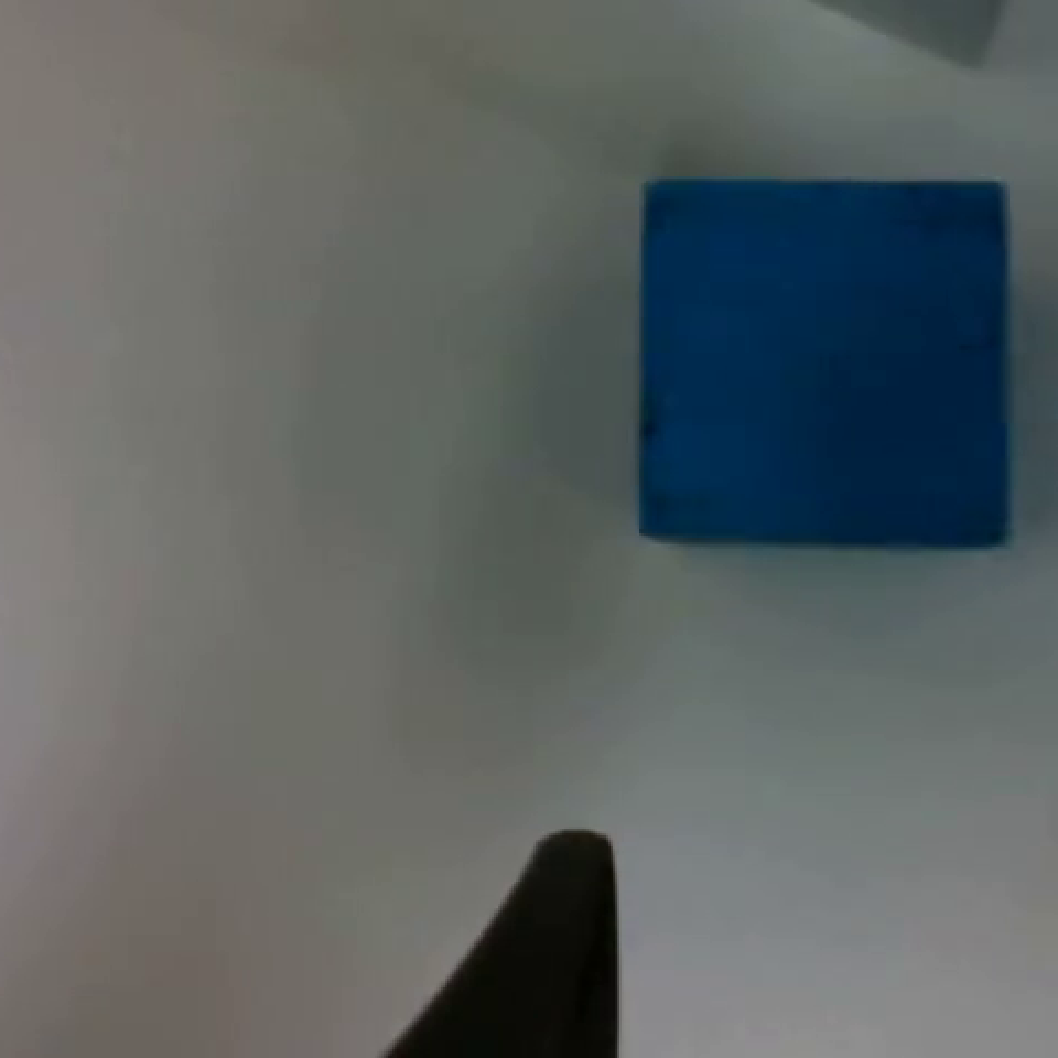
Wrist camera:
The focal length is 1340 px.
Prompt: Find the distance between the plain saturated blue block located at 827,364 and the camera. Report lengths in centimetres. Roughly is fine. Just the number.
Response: 18

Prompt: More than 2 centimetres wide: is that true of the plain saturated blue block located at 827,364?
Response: Yep.

